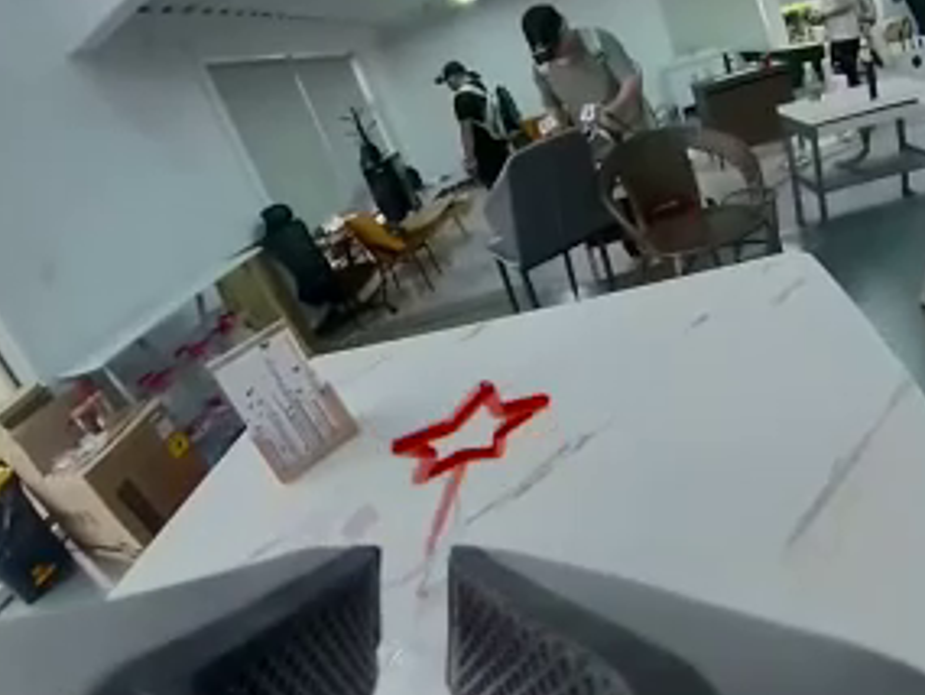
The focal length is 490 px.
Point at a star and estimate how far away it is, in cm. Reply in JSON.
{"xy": [511, 410], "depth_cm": 45.5}
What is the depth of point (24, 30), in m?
2.150
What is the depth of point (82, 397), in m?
1.992
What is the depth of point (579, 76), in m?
2.101
